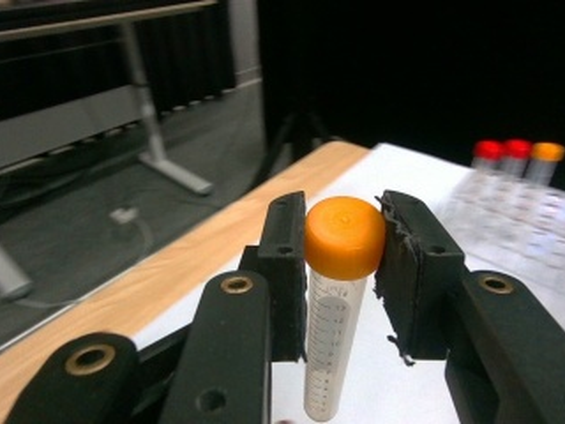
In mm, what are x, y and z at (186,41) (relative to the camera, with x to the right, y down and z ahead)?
(-555, -990, 2262)

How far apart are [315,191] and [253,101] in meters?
2.11

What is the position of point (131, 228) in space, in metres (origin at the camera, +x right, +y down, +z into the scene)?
(-0.575, 0.064, 1.506)

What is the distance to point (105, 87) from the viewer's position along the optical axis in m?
1.98

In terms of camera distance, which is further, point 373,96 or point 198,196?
point 198,196

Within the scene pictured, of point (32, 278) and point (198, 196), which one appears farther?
point (198, 196)

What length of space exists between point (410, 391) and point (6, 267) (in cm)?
141.7

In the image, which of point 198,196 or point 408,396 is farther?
point 198,196

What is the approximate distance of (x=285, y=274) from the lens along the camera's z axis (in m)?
0.07

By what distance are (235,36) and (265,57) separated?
4.384 feet

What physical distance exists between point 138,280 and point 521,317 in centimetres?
43.3

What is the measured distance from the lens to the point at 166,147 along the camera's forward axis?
6.703 feet

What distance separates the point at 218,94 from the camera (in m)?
2.60

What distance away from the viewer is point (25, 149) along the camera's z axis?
147.2cm

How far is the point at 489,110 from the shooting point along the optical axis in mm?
996

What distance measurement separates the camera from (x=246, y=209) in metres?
0.54

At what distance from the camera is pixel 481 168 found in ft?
1.23
